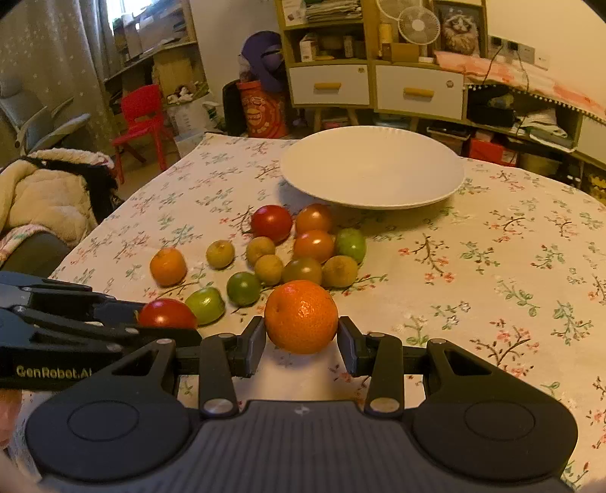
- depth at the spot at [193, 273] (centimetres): 25.8
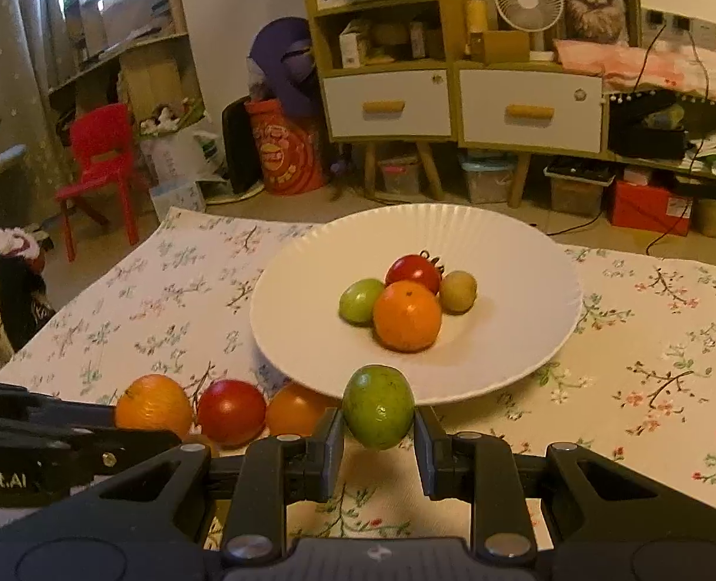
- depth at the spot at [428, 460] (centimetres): 9.9
